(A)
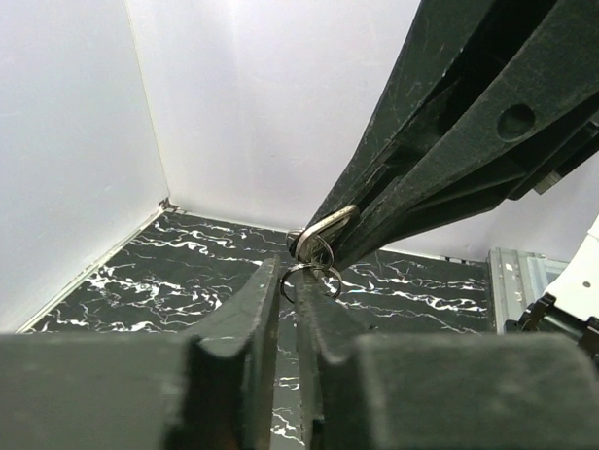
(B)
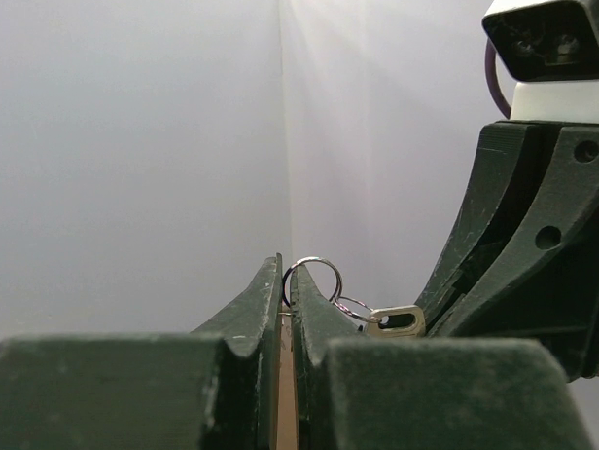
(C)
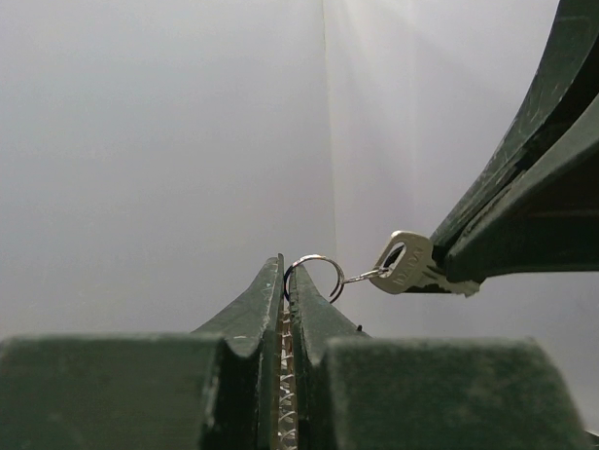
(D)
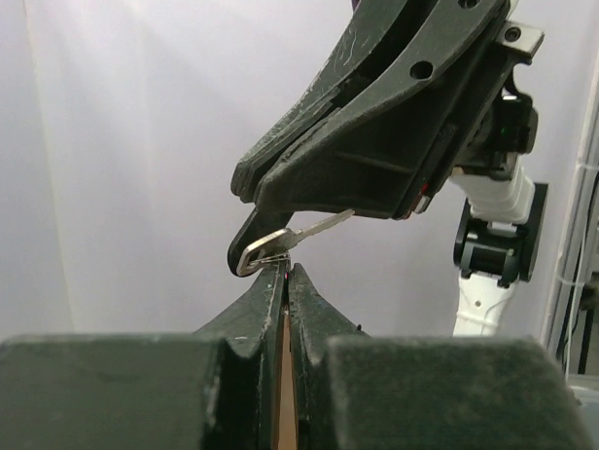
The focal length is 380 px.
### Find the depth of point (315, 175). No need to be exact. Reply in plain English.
Maybe 14 cm.

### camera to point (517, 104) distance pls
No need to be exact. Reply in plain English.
Depth: 27 cm.

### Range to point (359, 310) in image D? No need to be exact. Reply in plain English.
Estimated at 78 cm.

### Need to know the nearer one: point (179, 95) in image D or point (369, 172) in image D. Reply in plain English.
Point (369, 172) in image D is nearer.

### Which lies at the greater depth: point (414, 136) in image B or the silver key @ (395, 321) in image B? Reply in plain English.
Point (414, 136) in image B.

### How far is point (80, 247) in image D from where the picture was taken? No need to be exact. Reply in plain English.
I'd say 82 cm.

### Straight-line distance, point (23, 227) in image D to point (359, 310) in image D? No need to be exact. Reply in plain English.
Looks like 69 cm.

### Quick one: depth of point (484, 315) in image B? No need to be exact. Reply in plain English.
Around 14 cm.

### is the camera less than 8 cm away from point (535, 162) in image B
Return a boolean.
false

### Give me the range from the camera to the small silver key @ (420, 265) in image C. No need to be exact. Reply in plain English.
Somewhere near 15 cm.

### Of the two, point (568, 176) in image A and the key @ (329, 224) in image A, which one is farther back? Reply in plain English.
That's point (568, 176) in image A.

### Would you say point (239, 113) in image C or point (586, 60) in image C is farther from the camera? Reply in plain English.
It's point (239, 113) in image C.

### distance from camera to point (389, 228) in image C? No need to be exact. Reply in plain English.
It's roughly 88 cm from the lens.

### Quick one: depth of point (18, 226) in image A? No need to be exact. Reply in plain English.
61 cm.

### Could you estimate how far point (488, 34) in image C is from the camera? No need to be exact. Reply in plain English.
63 cm or so.

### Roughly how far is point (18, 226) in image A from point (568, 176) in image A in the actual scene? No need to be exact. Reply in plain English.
~91 cm

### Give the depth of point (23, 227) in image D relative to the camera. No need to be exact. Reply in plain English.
Approximately 74 cm.

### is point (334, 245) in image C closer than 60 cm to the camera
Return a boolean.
false

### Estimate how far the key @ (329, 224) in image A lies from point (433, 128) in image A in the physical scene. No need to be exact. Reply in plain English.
They're about 5 cm apart.

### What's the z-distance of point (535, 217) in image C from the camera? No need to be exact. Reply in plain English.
14 cm or so.

